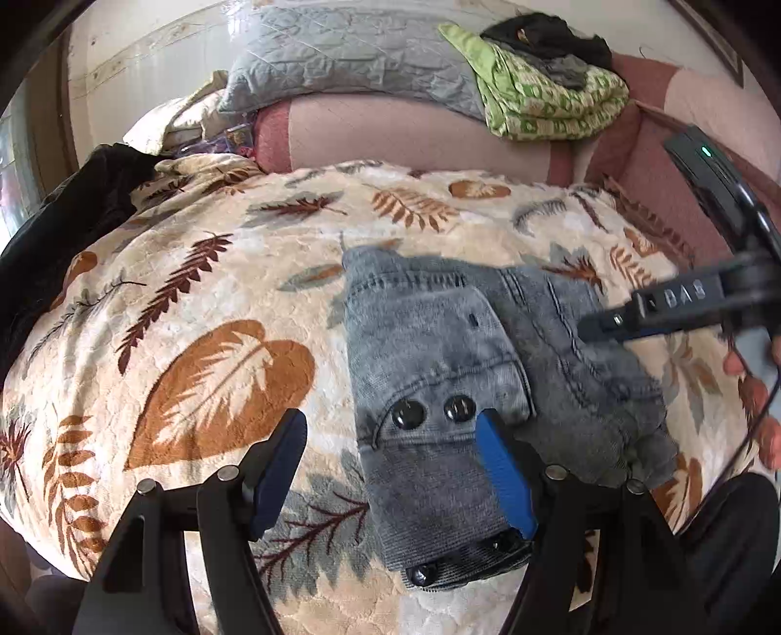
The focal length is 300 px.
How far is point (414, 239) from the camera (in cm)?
33.1
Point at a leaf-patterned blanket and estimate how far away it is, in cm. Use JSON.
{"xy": [199, 320], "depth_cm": 22.2}
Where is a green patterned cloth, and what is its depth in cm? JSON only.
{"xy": [527, 106], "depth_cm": 40.8}
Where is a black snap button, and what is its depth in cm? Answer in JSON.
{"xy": [408, 413], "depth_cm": 12.9}
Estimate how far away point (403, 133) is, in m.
0.532
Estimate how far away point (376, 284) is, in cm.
18.7
